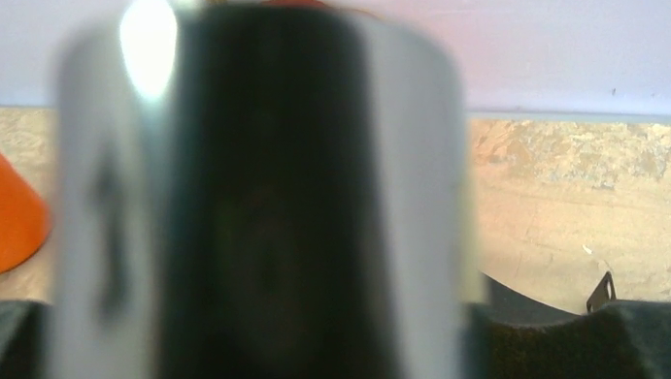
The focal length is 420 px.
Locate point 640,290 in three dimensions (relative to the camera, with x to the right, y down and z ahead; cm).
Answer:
(20.2, 6.7, 27.5)

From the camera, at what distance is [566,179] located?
34.3 centimetres

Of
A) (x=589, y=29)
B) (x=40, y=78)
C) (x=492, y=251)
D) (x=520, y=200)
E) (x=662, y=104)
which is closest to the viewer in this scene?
(x=492, y=251)

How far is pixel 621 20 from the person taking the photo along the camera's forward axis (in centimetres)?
35.0

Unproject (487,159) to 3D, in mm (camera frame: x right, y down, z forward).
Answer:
(134, -27, 369)

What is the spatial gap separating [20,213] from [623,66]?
541mm

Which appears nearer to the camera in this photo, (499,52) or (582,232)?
(582,232)

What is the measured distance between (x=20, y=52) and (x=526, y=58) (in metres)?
0.574

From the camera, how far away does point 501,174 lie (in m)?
0.356

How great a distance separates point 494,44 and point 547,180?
0.138 meters

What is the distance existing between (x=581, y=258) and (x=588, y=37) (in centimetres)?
20.3

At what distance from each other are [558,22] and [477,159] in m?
0.139

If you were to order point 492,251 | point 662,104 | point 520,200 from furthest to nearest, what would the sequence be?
point 662,104 > point 520,200 > point 492,251

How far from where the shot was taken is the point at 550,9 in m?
0.356

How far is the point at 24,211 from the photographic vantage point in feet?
1.153

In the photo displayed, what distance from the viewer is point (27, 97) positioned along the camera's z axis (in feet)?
1.820

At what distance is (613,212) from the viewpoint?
0.317 meters

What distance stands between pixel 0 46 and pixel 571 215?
645 millimetres

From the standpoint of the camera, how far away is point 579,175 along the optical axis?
0.344 meters

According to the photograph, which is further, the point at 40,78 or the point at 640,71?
the point at 40,78

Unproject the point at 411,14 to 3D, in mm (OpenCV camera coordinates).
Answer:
(69, -161, 382)

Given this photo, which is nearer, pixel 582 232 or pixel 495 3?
pixel 582 232

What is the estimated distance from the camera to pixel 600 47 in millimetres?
370
